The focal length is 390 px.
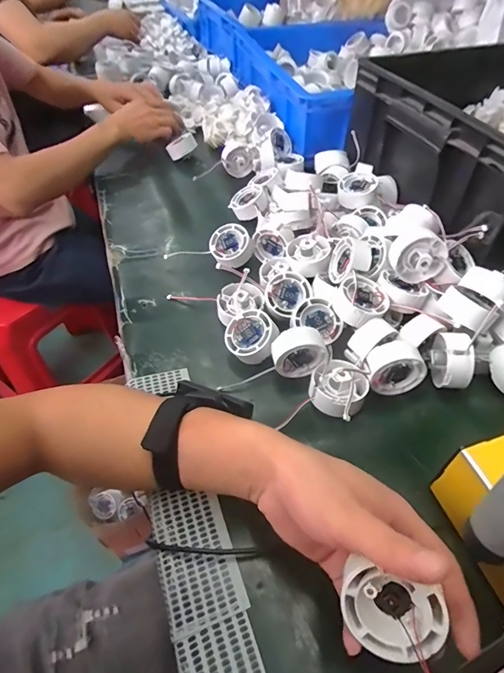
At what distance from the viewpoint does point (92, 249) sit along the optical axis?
0.899 m

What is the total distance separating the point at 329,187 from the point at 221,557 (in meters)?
0.524

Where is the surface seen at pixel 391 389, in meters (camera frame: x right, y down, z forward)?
(0.139, 0.052, 0.387)

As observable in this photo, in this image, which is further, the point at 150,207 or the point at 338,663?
the point at 150,207

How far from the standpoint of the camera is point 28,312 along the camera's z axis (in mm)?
919

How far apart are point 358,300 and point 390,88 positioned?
32.6 centimetres

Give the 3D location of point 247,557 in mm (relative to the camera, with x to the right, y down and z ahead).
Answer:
(-4, 169, 298)

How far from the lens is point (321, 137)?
0.664 m

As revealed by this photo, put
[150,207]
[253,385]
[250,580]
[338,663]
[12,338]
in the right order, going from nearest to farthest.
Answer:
[338,663]
[250,580]
[253,385]
[150,207]
[12,338]

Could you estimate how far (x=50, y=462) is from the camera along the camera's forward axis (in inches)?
13.22

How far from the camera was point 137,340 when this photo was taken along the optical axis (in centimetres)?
44.7

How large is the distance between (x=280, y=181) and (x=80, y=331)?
3.628ft

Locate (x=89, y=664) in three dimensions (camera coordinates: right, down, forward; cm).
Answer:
(-15.0, 30.3, 36.0)

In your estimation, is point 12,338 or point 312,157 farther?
point 12,338

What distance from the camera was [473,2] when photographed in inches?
31.79

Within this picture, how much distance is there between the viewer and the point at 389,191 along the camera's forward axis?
584 millimetres

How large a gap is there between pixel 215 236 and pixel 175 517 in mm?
350

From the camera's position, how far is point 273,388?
0.417 meters

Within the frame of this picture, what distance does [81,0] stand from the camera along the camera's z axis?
5.444 ft

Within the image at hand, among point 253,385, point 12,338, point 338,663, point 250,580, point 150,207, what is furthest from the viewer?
point 12,338

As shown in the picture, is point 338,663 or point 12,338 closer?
point 338,663

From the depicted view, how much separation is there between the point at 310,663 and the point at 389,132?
0.596 m

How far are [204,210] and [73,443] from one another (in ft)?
1.680
